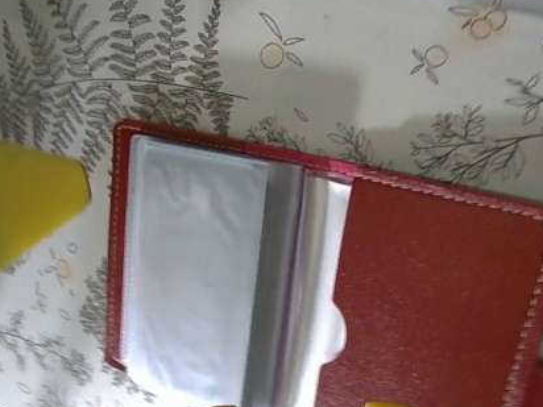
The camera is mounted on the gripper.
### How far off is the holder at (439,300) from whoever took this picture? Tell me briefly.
Maybe 135 mm.

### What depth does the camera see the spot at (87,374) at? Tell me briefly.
Approximately 241 mm.

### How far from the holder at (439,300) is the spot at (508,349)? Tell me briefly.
Roughly 21 mm in a straight line.

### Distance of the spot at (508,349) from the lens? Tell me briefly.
About 125 mm from the camera.

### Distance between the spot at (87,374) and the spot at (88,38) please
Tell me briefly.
approx 149 mm

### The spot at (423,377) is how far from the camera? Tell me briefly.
Looks like 140 mm.

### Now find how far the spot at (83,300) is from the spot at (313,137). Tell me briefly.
~139 mm

